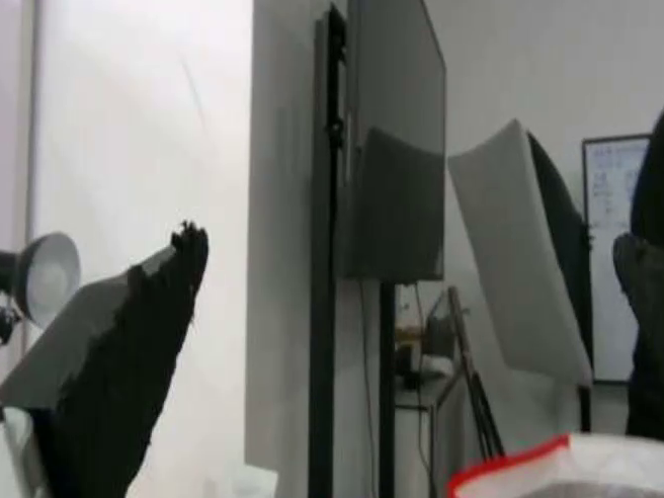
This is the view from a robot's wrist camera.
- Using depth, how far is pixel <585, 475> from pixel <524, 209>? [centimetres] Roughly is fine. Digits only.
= 129
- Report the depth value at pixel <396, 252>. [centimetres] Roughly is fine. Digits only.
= 105
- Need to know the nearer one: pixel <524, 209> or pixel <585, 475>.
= pixel <585, 475>
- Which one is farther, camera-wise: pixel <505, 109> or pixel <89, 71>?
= pixel <505, 109>
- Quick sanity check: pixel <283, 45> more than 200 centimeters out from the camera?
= No
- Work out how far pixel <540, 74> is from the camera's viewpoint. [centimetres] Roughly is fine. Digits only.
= 263
